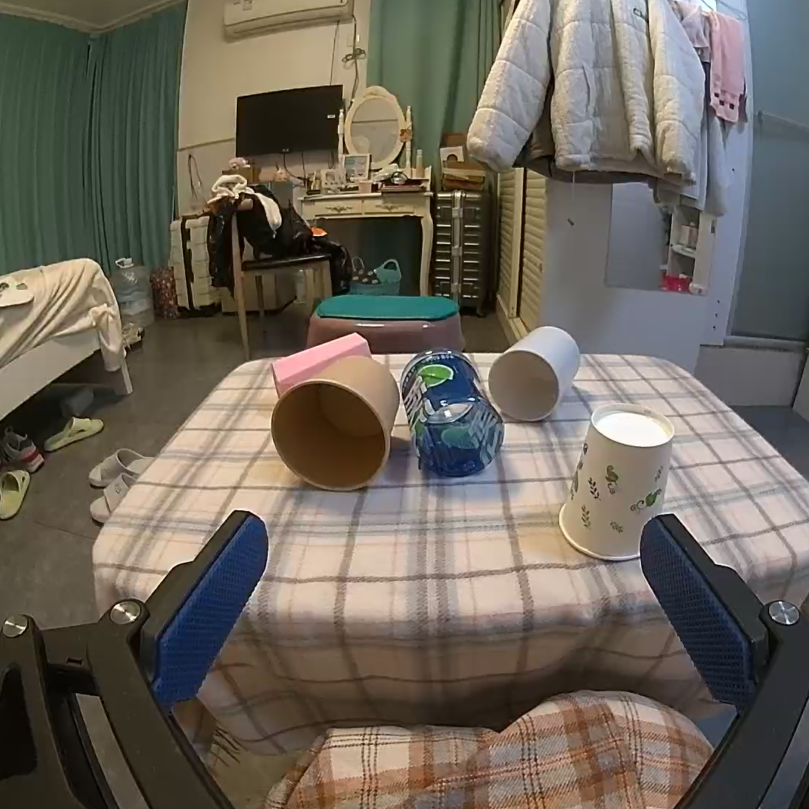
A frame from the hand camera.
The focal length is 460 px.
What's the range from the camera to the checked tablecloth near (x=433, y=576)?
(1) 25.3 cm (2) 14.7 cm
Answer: 1
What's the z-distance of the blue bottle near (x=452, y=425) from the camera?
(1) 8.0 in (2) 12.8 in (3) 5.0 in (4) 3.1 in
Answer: 2
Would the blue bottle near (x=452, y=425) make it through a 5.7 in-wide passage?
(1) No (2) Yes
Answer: 2
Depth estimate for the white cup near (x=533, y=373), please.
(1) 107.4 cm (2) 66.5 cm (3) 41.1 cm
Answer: 3
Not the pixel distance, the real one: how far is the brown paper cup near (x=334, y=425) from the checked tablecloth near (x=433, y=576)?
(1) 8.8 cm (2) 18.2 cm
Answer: 2
